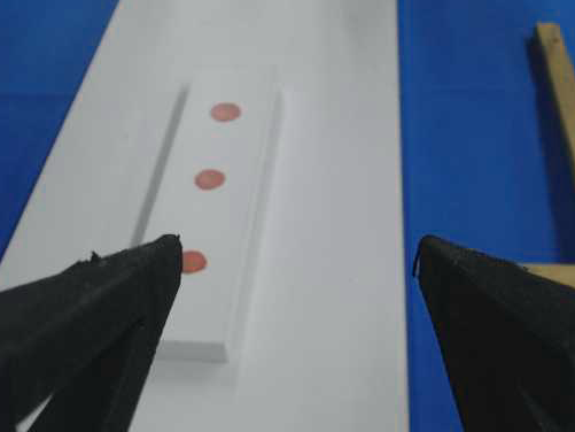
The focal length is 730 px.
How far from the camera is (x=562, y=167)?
446mm

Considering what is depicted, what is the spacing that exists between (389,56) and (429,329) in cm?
23.6

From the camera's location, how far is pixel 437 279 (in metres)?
0.148

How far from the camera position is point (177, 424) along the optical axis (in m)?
0.336

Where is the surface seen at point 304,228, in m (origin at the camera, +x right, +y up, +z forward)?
(0.010, -0.007, 0.417)

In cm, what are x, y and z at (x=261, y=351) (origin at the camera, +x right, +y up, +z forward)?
(-1.3, -6.7, 36.1)

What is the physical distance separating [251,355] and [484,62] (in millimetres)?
290

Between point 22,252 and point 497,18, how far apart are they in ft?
1.265

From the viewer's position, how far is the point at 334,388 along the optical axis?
34.5 cm

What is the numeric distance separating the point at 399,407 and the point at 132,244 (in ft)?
0.577

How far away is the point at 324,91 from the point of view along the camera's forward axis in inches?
19.88

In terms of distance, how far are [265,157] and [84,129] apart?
0.423 feet

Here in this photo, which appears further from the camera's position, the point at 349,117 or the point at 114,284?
the point at 349,117

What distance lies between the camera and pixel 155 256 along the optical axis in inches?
5.78

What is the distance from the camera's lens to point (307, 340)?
36.4cm

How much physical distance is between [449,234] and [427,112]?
0.364 ft

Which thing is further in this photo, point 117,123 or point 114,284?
point 117,123

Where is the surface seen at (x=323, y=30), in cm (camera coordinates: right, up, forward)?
(2.7, 14.1, 55.8)

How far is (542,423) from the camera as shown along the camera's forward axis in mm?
122

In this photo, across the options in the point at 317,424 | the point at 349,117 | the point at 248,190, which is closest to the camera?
the point at 317,424

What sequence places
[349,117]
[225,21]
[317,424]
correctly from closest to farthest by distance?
[317,424]
[349,117]
[225,21]

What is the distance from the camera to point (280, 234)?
1.360ft

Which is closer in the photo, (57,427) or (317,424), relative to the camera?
(57,427)
